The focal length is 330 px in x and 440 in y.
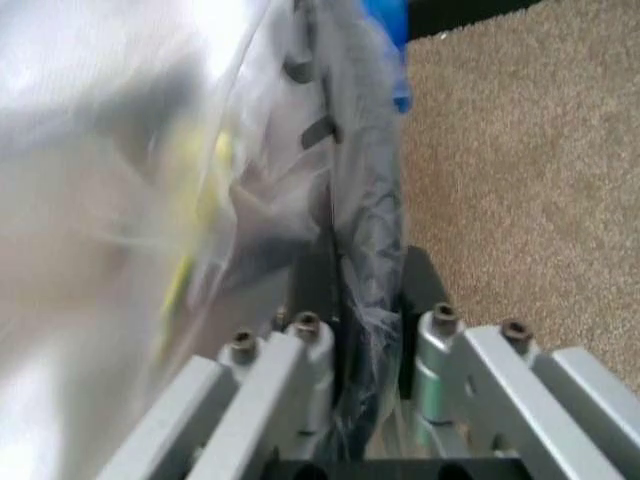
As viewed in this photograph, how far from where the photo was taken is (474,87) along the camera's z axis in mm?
354

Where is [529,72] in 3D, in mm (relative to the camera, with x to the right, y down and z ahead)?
(224, -135, 339)

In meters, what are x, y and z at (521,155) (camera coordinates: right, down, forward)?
(0.204, -0.066, 0.321)

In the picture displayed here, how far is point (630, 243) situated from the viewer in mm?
274

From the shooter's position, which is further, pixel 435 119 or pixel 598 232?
pixel 435 119

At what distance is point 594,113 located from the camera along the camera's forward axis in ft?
1.01

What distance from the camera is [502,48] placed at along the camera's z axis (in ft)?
1.16

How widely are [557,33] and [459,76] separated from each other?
99mm

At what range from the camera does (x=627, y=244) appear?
0.27 metres

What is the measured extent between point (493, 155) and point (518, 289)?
10.6 cm

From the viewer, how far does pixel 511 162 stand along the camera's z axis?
0.32 m

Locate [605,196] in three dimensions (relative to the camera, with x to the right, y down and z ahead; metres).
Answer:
(0.259, -0.032, 0.288)

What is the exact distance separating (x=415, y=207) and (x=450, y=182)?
0.04 meters

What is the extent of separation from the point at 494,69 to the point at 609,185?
0.457 feet

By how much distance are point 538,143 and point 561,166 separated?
0.087 ft

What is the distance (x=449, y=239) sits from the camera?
0.32 metres

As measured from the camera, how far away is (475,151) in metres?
0.34

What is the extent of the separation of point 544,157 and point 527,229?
6.0 cm

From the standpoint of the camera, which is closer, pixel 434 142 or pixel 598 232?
pixel 598 232

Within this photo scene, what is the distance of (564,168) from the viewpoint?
30.5cm
